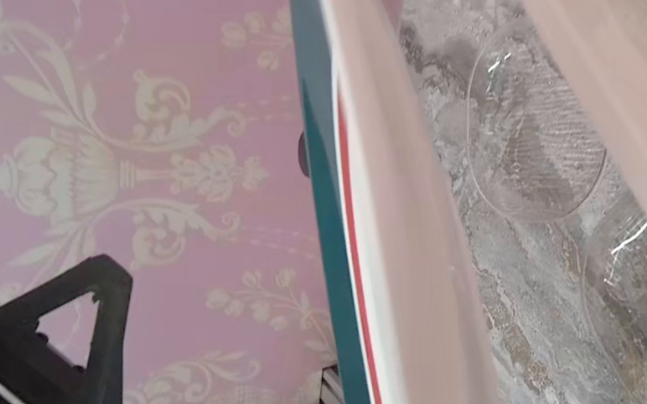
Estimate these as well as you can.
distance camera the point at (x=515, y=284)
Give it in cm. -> 44.4 centimeters or so.
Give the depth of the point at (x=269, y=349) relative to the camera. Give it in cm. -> Its depth is about 72.3 centimeters.
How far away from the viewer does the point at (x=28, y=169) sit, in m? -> Approximately 0.567 meters.
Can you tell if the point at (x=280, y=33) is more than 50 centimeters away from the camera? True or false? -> true
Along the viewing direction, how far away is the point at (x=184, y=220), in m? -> Maybe 0.634 meters.
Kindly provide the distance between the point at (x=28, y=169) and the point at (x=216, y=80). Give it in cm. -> They're about 16.7 centimeters apart.
